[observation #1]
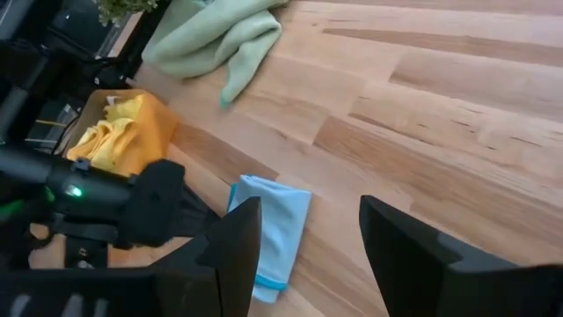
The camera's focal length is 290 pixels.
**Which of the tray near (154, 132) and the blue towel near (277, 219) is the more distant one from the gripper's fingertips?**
The tray

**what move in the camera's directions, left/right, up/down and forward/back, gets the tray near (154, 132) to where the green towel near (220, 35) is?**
4.0 in right, then 5.9 in up, then 0.0 in back

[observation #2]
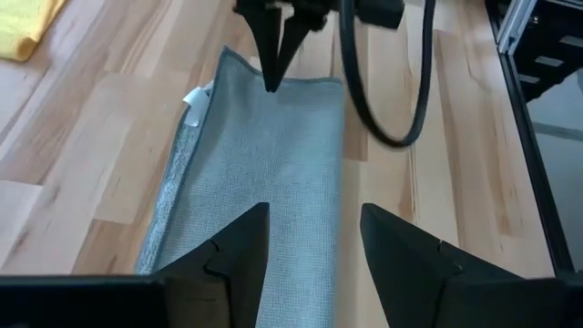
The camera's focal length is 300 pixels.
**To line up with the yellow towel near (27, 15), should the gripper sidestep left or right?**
Left

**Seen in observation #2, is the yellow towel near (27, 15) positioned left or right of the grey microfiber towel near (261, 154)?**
Left

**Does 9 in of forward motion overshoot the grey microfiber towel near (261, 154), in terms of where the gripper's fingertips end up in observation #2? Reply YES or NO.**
YES

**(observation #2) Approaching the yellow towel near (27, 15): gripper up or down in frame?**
Up

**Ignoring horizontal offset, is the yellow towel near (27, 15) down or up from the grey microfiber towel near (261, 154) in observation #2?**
Up

